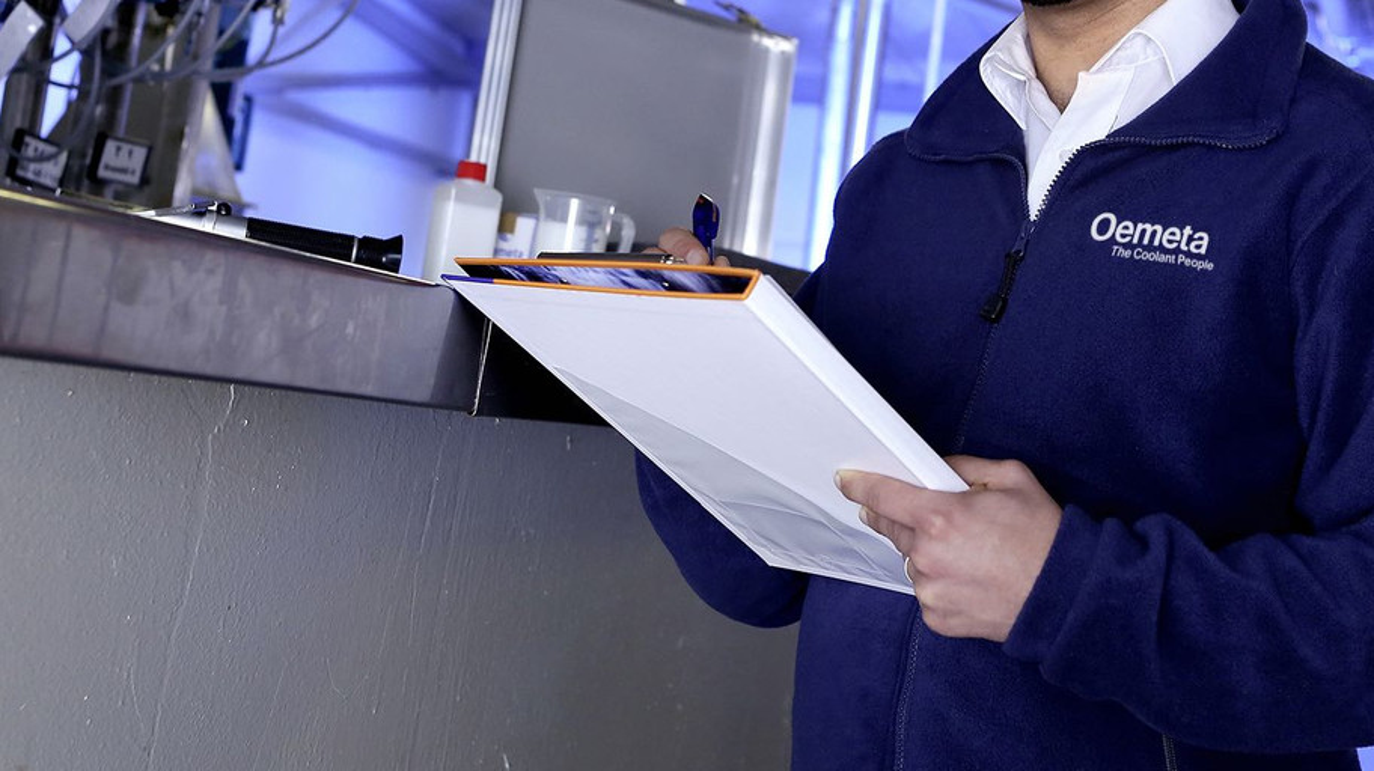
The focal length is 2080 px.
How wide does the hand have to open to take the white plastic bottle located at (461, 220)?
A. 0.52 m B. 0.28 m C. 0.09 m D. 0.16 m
C.
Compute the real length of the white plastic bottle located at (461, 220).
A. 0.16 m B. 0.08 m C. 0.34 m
A.
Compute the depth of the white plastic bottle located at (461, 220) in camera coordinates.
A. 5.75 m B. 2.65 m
B.
